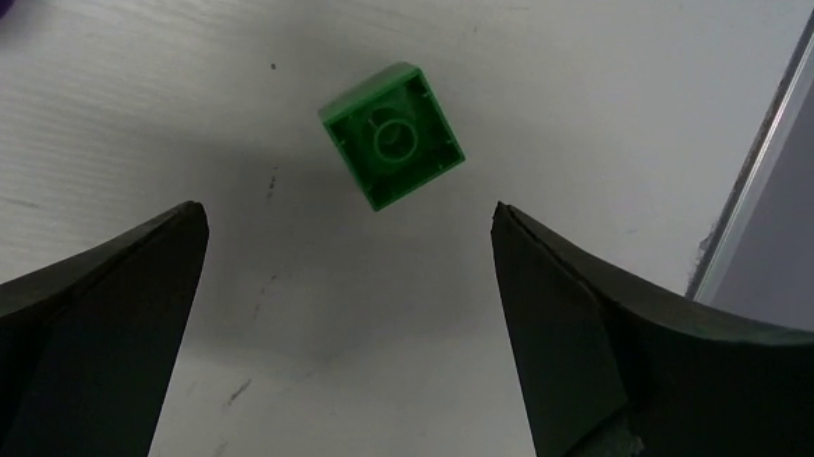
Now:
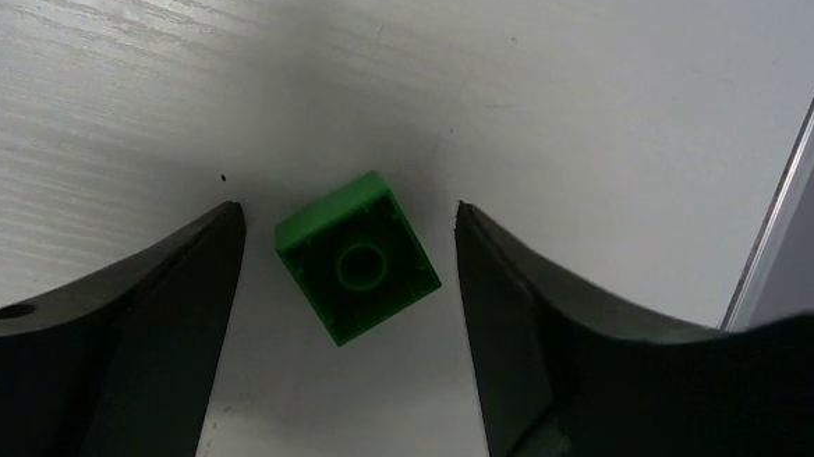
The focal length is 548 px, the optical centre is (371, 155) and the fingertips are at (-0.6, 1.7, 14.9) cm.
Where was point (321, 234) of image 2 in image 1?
[361, 109]
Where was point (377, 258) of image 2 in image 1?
[409, 133]
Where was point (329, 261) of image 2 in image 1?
[367, 135]
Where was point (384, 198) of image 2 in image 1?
[416, 78]
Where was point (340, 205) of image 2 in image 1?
[378, 84]
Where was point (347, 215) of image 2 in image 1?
[385, 91]
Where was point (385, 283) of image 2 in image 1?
[416, 156]
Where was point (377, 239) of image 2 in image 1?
[409, 116]
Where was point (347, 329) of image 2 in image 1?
[383, 196]
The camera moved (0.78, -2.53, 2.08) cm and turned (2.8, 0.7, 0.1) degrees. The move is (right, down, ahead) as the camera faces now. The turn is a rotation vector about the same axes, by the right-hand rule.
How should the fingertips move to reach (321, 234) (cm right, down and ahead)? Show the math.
Same point in image 1: (361, 109)
Lens distortion: small
With the camera's turn undone = (361, 109) rotated by (-2.8, -0.7, -0.1) degrees = (354, 136)
Disparity in y = 136 - 234 = -98 px
Pixels from centre = 136 - 155 = -19 px
Depth = (focal length * move down - pixels from centre * move ahead) / disparity = (548 * (-2.53) - (-19) * 2.08) / (-98) = (-1386.44 - (-39.52)) / (-98) = -1346.92 / (-98) = 13.7 cm
Right of the camera = (x - centre x) * depth / focal length = (321 - 371) * 13.7 / 548 = -1.2 cm
Down from the camera = (y - centre y) * depth / focal length = (234 - 155) * 13.7 / 548 = 2.0 cm
Offset = (right, down, depth) - fingertips = (-1.2, 2.0, 13.7) - (-0.6, 1.7, 14.9) = (-0.6, 0.3, -1.2) cm
Would the fingertips close on that exact spot? yes
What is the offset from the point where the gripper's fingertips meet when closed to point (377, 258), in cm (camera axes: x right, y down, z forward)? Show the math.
Same point in image 1: (409, 133)
Lens distortion: small
With the camera's turn undone = (409, 133) rotated by (-2.8, -0.7, -0.1) degrees = (402, 160)
Disparity in y = 160 - 258 = -98 px
Pixels from centre = 160 - 155 = 5 px
Depth = (focal length * move down - pixels from centre * move ahead) / disparity = (548 * (-2.53) - 5 * 2.08) / (-98) = (-1386.44 - 10.4) / (-98) = -1396.84 / (-98) = 14.3 cm
Right of the camera = (x - centre x) * depth / focal length = (377 - 371) * 14.3 / 548 = 0.2 cm
Down from the camera = (y - centre y) * depth / focal length = (258 - 155) * 14.3 / 548 = 2.7 cm
Offset = (right, down, depth) - fingertips = (0.2, 2.7, 14.3) - (-0.6, 1.7, 14.9) = (0.8, 1.0, -0.6) cm
Would the fingertips close on that exact spot? yes
